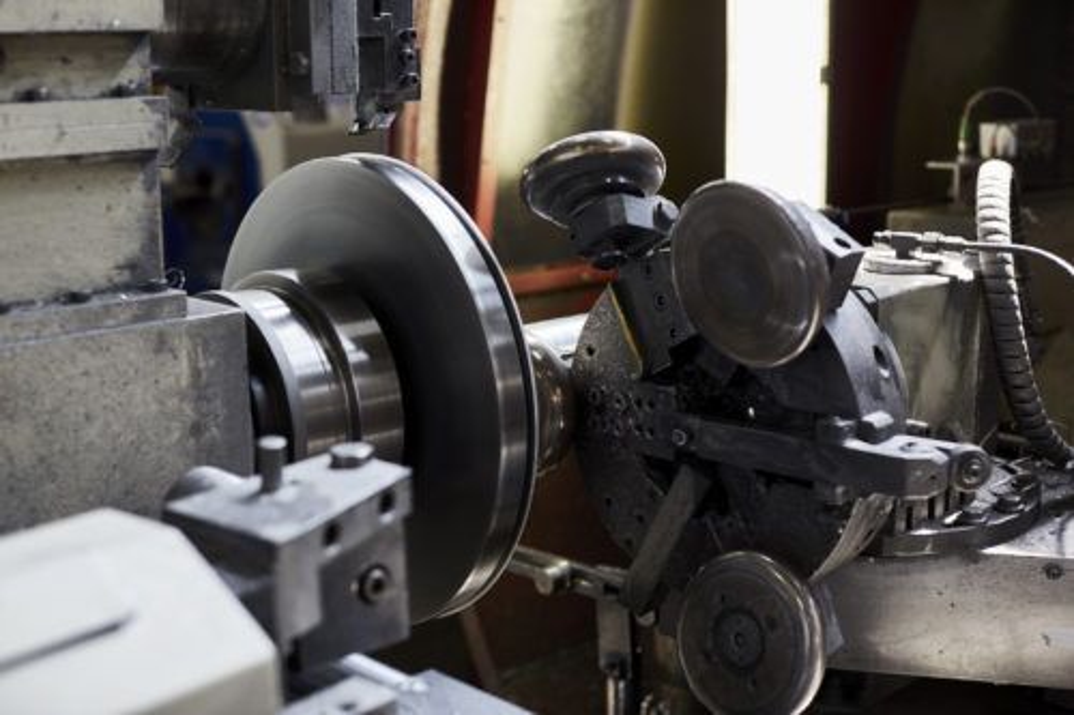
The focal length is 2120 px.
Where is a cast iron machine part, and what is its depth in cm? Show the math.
Position in the image: (402, 357)
Endpoints: (295, 168), (510, 555)
Span in the image = sqrt((510 - 295)^2 + (555 - 168)^2) = 443 px
Physical span: about 46.0 cm
Distance = focal length * physical span / span in the image = 2120 * 46.0 / 443 = 220.1 cm
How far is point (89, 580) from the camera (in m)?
1.633
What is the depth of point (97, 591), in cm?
162.1
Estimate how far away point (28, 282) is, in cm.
194.4
